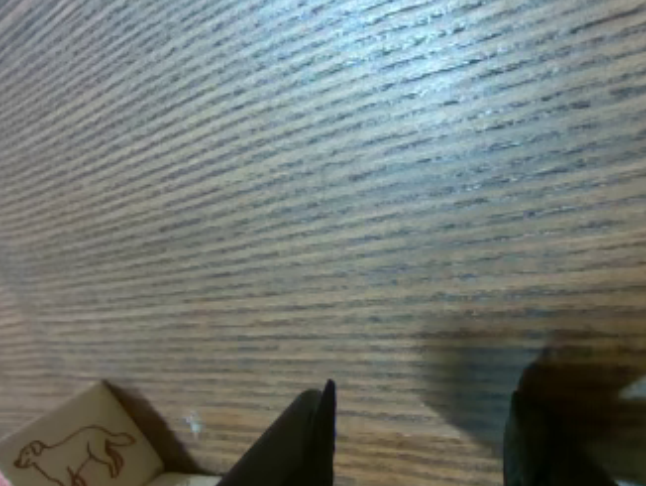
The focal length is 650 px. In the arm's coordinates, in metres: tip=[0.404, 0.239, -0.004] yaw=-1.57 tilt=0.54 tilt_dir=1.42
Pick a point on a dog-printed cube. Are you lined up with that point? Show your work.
Dog-printed cube: pixel (74, 455)
Where the gripper would land: (448, 388)
Offset right in the image: about -0.092 m
Offset up in the image: about -0.047 m
Image right, in the arm's axes = (cos(yaw), sin(yaw)) = (cos(-1.57), sin(-1.57)) = (0.001, -1.000)
Image up, in the arm's axes = (-sin(yaw), cos(yaw)) = (1.000, 0.001)
Move = offset right * image right + offset up * image up = -0.092 * (0.001, -1.000) + (-0.047) * (1.000, 0.001) = (-0.047, 0.092) m
Target = tip + move = (0.404, 0.239) + (-0.047, 0.092) = (0.357, 0.331) m
Length of the move = sqrt((-0.047)^2 + 0.092^2) = 0.103 m
Lined up (within 0.02 m)? 0.103 >= 0.02, so no
